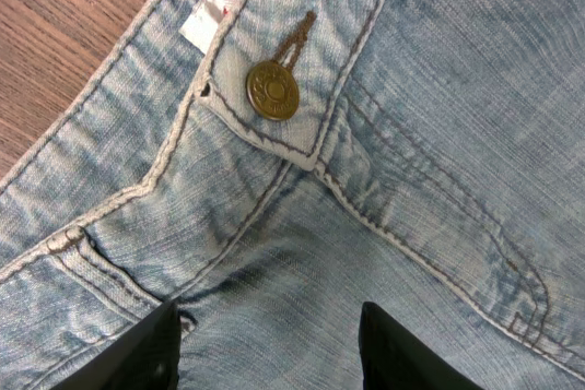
Input: Along the approach direction, how far is the denim past the fingertips, in m? Leave out the unit.
Output: 0.070
Input: sideways move needed to align with the denim, in m? Leave out the unit. Positive means left.
Output: -0.067
